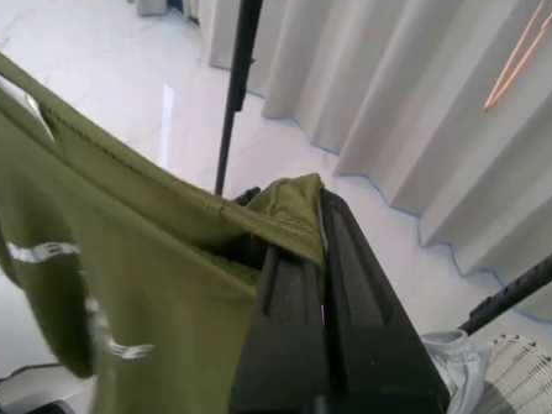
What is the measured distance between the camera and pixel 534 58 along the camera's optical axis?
3.327 feet

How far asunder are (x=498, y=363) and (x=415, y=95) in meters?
0.843

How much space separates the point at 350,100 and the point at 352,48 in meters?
0.188

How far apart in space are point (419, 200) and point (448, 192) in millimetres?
143

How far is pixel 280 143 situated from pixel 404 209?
21.82 inches

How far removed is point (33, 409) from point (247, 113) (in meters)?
1.307

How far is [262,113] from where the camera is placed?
5.610 ft

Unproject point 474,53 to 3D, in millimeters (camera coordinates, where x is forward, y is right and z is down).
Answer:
(1100, 550, -424)

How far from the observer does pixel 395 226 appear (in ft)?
4.879

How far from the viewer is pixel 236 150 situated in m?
1.562

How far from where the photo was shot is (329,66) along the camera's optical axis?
146.6 cm

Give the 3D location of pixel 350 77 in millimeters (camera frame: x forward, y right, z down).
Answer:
(1414, 262, -458)

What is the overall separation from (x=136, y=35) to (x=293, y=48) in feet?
2.766

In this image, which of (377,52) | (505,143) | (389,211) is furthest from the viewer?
(389,211)

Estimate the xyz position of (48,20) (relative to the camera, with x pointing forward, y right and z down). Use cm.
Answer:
(182.0, -103.8, -85.2)

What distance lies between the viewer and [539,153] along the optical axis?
1.088 m

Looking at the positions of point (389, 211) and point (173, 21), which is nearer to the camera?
point (389, 211)

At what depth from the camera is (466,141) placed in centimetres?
124.1

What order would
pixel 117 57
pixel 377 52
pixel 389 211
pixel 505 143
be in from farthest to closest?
1. pixel 117 57
2. pixel 389 211
3. pixel 377 52
4. pixel 505 143

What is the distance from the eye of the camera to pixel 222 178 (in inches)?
44.98

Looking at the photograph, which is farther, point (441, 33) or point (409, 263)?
point (409, 263)

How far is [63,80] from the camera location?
159.4 centimetres

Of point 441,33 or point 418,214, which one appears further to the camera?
point 418,214
